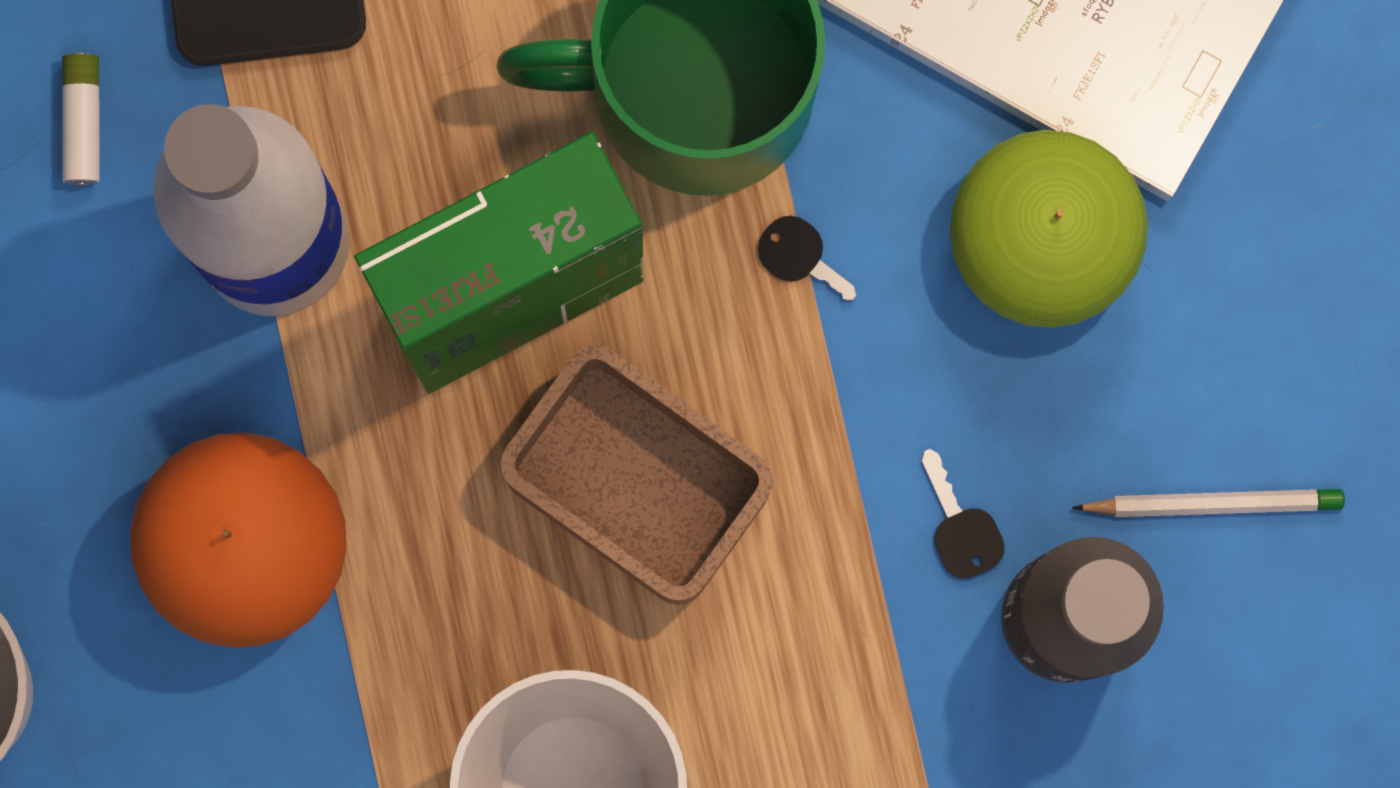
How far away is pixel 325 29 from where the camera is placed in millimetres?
1580

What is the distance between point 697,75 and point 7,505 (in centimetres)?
31.7

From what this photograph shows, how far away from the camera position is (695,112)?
1.583 m

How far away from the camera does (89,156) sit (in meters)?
1.570

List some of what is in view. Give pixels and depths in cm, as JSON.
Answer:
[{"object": "mug", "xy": [690, 84], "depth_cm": 158.4}, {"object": "battery", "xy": [80, 119], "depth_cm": 157.0}]

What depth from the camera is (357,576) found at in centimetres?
156.8

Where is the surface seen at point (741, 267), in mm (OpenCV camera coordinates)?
(16, -50, 1581)

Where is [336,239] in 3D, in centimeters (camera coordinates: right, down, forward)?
(-13.7, -5.8, 152.4)

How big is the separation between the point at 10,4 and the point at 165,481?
21.5 centimetres

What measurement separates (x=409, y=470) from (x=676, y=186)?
0.152 meters

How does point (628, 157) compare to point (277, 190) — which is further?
point (628, 157)

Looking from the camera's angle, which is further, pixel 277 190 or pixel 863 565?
pixel 863 565

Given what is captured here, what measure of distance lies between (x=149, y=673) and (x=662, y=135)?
290 millimetres

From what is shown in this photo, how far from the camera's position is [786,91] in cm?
158.4

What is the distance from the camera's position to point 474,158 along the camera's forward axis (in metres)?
1.584

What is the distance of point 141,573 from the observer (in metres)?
1.513

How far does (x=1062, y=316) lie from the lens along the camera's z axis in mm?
1534
